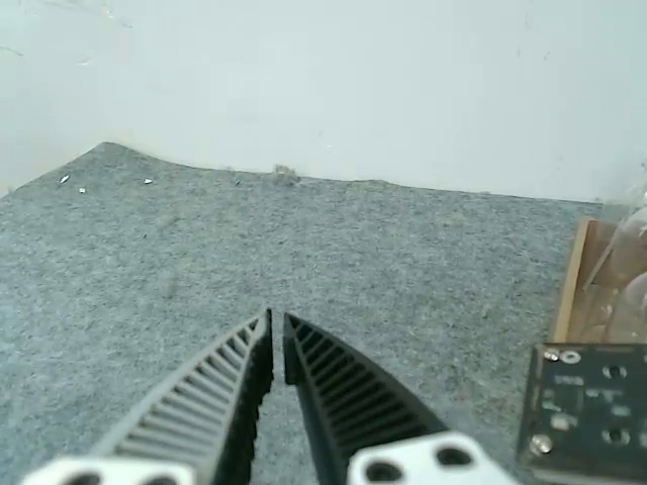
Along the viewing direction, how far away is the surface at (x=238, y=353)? 109mm from the camera.
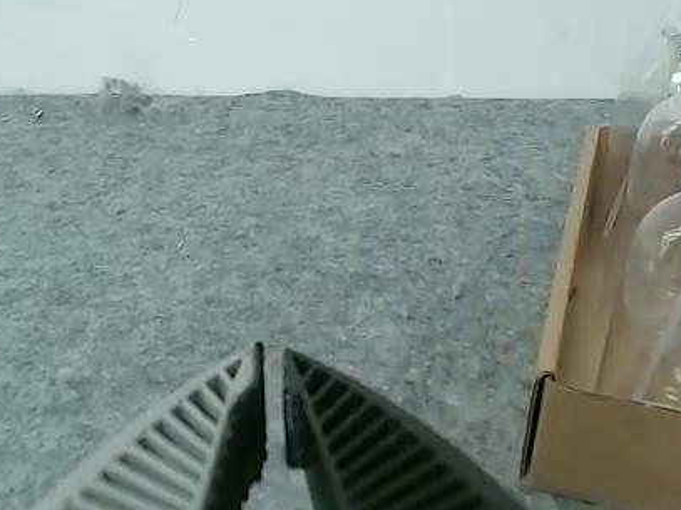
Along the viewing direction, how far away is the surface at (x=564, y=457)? 261mm from the camera.
